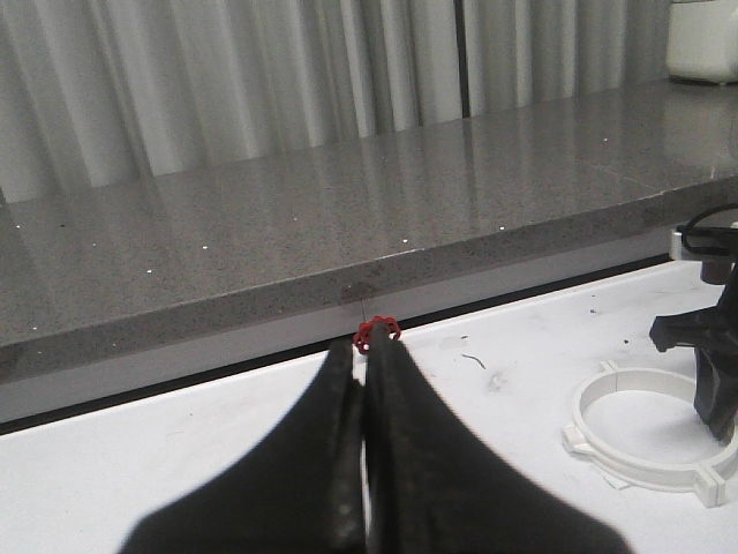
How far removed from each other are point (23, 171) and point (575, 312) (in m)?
1.019

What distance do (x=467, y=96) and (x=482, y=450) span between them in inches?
48.96

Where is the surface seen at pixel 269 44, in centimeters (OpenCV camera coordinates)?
(-20.0, -41.0, 112.6)

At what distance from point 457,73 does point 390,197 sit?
0.537 meters

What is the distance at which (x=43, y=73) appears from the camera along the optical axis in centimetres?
103.9

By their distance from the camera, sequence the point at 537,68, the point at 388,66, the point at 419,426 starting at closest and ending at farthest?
the point at 419,426 < the point at 388,66 < the point at 537,68

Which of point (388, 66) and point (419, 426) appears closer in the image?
point (419, 426)

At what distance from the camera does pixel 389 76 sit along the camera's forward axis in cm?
118.5

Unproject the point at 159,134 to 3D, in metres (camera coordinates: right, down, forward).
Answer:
(-0.408, -0.227, 1.104)

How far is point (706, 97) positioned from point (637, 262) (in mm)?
567

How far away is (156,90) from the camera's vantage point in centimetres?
106.9

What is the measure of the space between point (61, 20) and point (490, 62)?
2.740 ft

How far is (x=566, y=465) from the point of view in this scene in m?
0.438

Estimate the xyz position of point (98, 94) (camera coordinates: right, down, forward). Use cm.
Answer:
(-51.2, -29.7, 107.6)

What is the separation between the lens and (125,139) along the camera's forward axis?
3.711ft

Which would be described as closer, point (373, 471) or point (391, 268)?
point (373, 471)

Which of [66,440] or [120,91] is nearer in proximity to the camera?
[66,440]

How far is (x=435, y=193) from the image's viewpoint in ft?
2.578

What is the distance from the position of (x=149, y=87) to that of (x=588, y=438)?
0.964 metres

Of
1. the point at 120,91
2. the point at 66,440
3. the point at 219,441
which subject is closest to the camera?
the point at 219,441

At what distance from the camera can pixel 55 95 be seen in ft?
3.444

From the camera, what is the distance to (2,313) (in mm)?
623

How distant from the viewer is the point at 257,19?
1103mm
